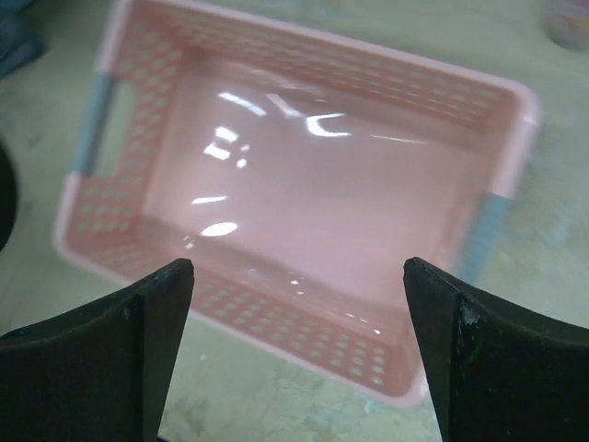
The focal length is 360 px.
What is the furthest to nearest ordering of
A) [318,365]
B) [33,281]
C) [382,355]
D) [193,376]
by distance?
1. [33,281]
2. [193,376]
3. [382,355]
4. [318,365]

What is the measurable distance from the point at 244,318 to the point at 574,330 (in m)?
0.23

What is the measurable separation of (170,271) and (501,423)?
105 millimetres

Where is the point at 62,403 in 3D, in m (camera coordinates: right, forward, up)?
(-0.046, 0.068, -0.034)

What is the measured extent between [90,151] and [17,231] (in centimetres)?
20.2

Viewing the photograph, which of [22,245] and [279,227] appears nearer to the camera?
[279,227]

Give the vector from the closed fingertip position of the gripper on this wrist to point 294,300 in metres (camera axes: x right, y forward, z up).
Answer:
(-0.005, 0.176, -0.051)

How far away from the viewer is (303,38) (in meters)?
0.23

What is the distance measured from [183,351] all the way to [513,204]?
323 millimetres

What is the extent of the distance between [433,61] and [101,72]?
23.4 cm

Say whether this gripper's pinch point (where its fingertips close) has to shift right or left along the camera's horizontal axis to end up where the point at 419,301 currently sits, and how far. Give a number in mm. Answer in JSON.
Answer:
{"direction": "right", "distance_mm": 44}

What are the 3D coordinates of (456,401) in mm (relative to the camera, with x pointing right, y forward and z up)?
(43, 99, -49)

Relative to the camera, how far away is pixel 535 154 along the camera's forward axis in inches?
10.90

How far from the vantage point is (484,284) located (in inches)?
11.36

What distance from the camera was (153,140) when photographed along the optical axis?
346 mm

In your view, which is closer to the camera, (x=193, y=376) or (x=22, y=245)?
(x=193, y=376)

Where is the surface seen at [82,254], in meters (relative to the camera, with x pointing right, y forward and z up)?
(-0.174, 0.286, -0.023)

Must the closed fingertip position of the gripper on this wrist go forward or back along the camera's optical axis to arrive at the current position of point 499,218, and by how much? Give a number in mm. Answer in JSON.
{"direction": "forward", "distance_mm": 60}

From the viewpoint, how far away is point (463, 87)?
0.22 m

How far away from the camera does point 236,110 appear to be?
0.33 m

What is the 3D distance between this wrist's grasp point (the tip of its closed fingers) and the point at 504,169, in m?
0.14

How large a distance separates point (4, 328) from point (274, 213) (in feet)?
1.13

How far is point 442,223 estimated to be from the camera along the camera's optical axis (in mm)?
295

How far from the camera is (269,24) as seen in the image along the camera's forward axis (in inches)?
9.27

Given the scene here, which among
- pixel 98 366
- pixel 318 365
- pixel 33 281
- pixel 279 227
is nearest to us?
pixel 98 366

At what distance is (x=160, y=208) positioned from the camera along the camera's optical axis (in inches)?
13.91

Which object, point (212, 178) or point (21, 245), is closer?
point (212, 178)
